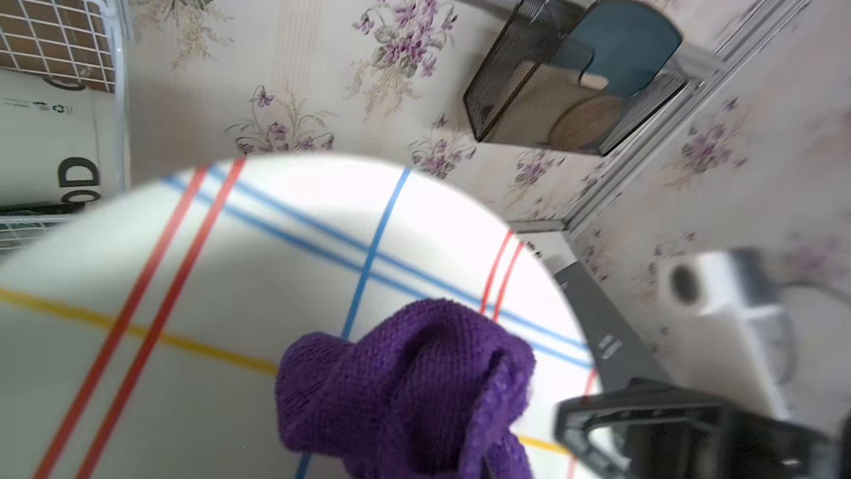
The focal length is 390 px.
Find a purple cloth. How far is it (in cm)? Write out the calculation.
Location: (440, 388)
Edge pixels: (287, 446), (521, 445)
Apparent span = √((521 - 287)² + (446 - 445)²) = 234 px
True span ≈ 4.9 cm
Depth = focal length · true span / apparent span = 390 · 4.9 / 234 = 8.2 cm
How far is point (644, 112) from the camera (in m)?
0.54
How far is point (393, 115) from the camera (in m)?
0.52
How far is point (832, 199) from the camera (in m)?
0.59
